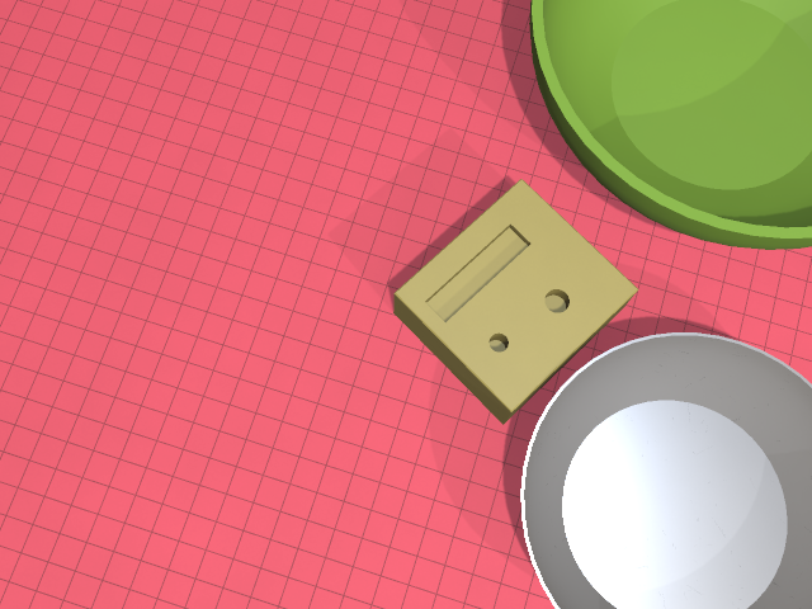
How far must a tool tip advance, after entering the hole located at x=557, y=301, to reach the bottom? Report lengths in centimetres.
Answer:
0.8 cm.
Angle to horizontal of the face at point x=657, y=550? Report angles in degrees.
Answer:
0 deg.
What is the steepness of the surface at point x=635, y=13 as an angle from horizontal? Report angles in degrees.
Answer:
32 deg.
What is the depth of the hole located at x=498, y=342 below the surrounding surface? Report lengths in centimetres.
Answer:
1.0 cm.
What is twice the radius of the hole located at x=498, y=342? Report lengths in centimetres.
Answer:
0.7 cm.
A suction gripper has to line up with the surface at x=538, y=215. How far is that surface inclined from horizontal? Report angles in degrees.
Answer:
0 deg.
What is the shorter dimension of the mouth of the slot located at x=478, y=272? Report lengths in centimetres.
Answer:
1.1 cm.
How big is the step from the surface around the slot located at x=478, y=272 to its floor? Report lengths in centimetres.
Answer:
0.4 cm.
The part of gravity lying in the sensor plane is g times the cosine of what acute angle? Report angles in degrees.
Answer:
74 deg.
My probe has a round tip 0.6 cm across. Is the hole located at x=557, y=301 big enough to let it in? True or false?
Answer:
True.
